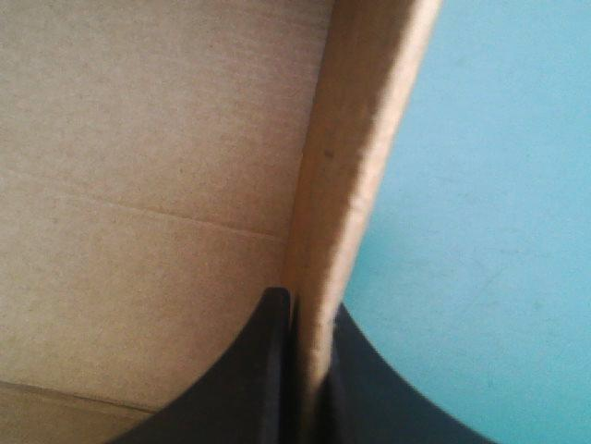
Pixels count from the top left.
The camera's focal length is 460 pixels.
Is distance camera to the point at (33, 252) smaller than 30 centimetres? Yes or no?
Yes
How much distance separates the camera from the point at (587, 68)?
Maybe 17.7 centimetres.
is the camera less than 10 centimetres away from the point at (265, 92)
Yes or no?
No
